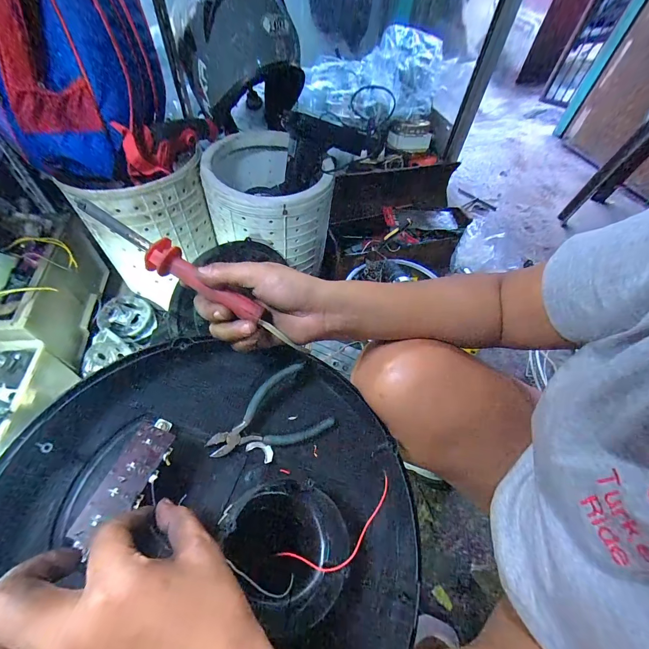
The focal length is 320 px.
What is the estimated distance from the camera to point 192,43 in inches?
24.99

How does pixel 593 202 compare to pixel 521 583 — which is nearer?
pixel 521 583

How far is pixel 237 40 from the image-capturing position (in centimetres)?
65.7

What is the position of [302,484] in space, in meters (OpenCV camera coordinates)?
(-0.021, 0.154, 0.305)

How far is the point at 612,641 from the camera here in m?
0.175

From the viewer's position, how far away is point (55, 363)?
609 mm

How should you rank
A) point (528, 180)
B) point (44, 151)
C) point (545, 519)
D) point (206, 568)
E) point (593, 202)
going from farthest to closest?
point (528, 180) > point (593, 202) > point (44, 151) > point (545, 519) > point (206, 568)

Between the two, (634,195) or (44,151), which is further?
(634,195)

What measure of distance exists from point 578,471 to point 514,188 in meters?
1.480

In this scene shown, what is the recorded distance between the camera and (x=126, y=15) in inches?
20.76

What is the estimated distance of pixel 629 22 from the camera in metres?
1.330

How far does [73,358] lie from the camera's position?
0.677 metres

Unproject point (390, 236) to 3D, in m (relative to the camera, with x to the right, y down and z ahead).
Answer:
(0.185, -0.249, 0.892)

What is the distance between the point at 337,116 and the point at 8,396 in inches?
38.35

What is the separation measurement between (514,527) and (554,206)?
4.613ft

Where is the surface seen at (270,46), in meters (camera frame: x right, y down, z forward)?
(-0.105, -0.538, 0.613)

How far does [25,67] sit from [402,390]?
678 millimetres

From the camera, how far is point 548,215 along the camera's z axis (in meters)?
1.266

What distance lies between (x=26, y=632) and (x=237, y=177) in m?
0.866

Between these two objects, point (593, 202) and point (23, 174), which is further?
point (593, 202)

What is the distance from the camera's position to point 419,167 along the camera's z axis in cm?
95.3

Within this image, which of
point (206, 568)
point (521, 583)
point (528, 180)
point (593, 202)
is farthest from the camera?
point (528, 180)

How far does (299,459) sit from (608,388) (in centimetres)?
25.3
